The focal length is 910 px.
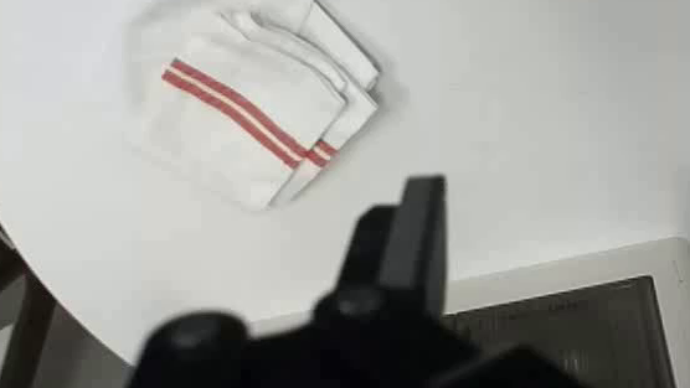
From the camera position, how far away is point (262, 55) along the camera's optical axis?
0.78 metres

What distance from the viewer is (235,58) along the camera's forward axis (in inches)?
31.17

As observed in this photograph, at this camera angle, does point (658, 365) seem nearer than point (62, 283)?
Yes

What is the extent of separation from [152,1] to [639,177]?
0.45 meters

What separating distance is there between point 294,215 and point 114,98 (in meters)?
0.19

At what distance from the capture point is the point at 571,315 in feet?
2.74

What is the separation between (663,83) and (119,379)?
106.7 cm

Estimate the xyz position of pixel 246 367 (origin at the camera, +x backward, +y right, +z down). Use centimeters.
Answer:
(-10.8, -1.0, 1.9)

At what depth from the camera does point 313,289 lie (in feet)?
3.15

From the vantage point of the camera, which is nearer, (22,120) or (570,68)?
(570,68)

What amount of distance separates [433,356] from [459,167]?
0.74m

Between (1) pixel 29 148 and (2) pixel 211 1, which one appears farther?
(1) pixel 29 148

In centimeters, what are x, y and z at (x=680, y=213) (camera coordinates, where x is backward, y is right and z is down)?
(-82.9, 31.6, 2.1)

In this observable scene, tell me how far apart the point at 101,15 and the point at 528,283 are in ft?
1.50

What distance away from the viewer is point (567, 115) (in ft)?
2.58

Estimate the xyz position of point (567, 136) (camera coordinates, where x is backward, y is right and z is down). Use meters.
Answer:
(-0.800, 0.199, -0.050)

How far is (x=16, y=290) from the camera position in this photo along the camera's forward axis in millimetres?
1573

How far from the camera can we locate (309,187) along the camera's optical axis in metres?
0.88

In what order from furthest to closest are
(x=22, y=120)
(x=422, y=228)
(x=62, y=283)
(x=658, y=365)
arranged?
(x=62, y=283) > (x=22, y=120) > (x=658, y=365) > (x=422, y=228)

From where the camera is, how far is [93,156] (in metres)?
0.90

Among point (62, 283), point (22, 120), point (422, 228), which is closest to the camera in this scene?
point (422, 228)

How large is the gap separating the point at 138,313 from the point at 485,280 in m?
0.36

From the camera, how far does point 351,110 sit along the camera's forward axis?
807mm
